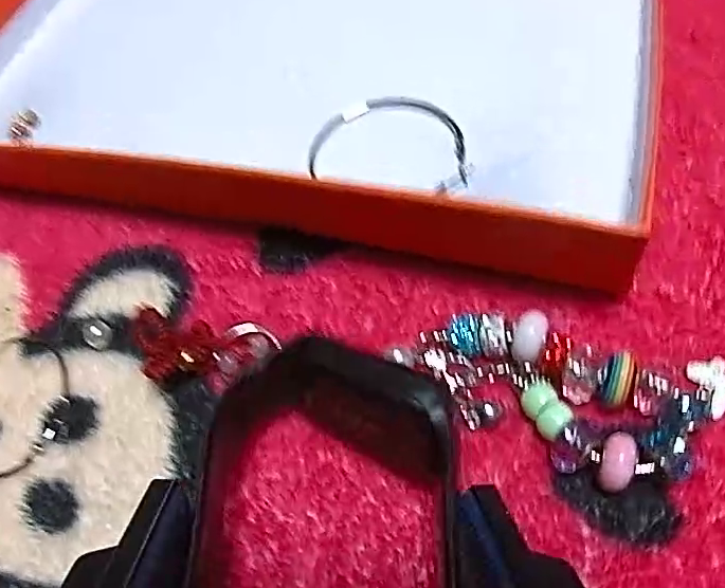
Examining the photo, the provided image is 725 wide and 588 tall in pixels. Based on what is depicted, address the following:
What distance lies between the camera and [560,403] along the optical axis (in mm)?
146

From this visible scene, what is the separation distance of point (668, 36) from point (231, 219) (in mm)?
171

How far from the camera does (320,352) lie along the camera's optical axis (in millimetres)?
152

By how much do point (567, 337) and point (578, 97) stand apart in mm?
90

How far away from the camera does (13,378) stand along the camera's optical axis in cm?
18.5

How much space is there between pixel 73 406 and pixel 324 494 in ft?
0.268

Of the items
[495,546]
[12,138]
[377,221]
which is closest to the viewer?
[495,546]

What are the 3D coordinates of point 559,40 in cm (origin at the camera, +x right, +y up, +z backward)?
(7.1, 9.1, -21.4)

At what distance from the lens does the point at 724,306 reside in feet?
0.509

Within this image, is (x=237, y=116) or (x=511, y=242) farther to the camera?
(x=237, y=116)

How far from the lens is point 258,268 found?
0.617 ft

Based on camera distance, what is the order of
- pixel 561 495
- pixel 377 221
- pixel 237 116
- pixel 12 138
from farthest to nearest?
pixel 12 138 → pixel 237 116 → pixel 377 221 → pixel 561 495

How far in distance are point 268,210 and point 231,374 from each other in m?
0.048

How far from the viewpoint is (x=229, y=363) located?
168mm

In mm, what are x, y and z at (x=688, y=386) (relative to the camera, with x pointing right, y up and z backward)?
(82, -22, -147)

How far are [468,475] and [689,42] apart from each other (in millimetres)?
176

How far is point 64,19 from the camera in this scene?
292 millimetres

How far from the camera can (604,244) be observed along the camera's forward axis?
0.477 ft

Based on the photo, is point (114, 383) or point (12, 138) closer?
point (114, 383)

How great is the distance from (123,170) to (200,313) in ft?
0.169

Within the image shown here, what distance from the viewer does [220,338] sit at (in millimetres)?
173

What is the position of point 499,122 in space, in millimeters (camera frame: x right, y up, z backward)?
(44, 54, -198)

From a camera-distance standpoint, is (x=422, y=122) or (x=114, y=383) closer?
(x=114, y=383)
